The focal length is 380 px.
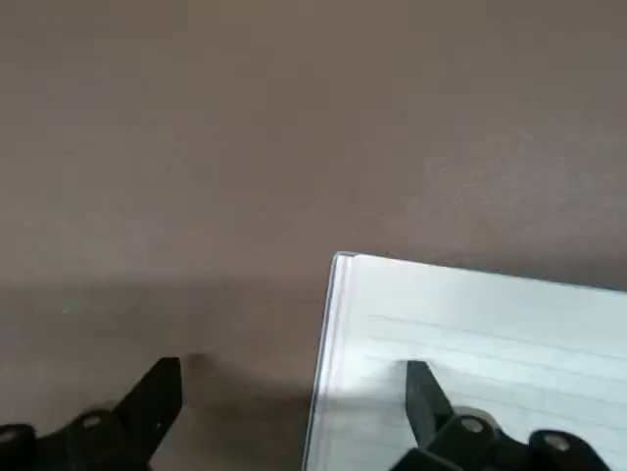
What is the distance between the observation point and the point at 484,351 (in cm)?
14.1

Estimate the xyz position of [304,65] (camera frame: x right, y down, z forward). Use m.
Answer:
(-0.005, -0.072, 0.155)

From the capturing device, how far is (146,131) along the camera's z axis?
0.515ft

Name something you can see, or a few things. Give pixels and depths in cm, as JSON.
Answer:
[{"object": "page", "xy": [490, 314], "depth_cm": 14.1}]

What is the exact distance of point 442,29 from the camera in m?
0.15

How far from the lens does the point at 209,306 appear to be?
0.15 meters

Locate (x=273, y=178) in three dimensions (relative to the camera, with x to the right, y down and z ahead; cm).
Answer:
(-1.7, -2.5, 15.4)

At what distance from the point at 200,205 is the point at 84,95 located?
0.07 meters

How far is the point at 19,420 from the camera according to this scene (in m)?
0.15

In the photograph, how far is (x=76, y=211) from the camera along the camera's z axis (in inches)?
6.18

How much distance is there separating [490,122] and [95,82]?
164 millimetres

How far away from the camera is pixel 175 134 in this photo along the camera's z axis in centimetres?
15.6

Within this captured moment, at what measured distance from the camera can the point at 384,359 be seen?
0.14m

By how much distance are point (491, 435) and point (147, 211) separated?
0.14 meters

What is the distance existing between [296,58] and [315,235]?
0.241 feet
